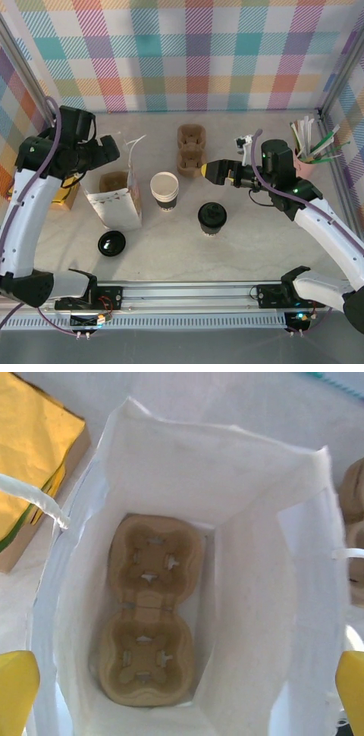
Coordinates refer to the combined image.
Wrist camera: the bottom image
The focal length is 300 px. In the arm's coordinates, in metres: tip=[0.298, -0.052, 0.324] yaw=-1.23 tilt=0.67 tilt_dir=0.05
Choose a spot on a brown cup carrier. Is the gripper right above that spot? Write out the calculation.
Brown cup carrier: at (148, 611)
Going straight down, the gripper lands at: (134, 626)
Offset right in the picture ≈ 0.015 m
Offset up in the picture ≈ 0.018 m
Picture right, in the arm's axes = (cos(yaw), sin(yaw)) = (cos(-1.23), sin(-1.23)) = (0.334, -0.942)
Picture up, in the arm's axes = (-sin(yaw), cos(yaw)) = (0.942, 0.334)
Move = offset right × picture right + offset up × picture up = 0.015 × (0.334, -0.942) + 0.018 × (0.942, 0.334) = (0.022, -0.008) m
New position = tip + move = (0.298, -0.052) + (0.022, -0.008) = (0.320, -0.060) m
Length of the move = √(0.022² + (-0.008)²) = 0.023 m
Lined up (within 0.02 m)? 0.023 ≥ 0.02, so no
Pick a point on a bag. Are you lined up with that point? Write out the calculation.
Bag: at (265, 599)
Going straight down, the gripper lands at: (134, 626)
Offset right in the picture ≈ 0.093 m
Offset up in the picture ≈ 0.026 m
Picture right, in the arm's axes = (cos(yaw), sin(yaw)) = (cos(-1.23), sin(-1.23)) = (0.334, -0.942)
Picture up, in the arm's axes = (-sin(yaw), cos(yaw)) = (0.942, 0.334)
Move = offset right × picture right + offset up × picture up = 0.093 × (0.334, -0.942) + 0.026 × (0.942, 0.334) = (0.056, -0.079) m
New position = tip + move = (0.298, -0.052) + (0.056, -0.079) = (0.354, -0.131) m
Length of the move = √(0.056² + (-0.079)²) = 0.097 m
Lined up (within 0.02 m)? 0.097 ≥ 0.02, so no
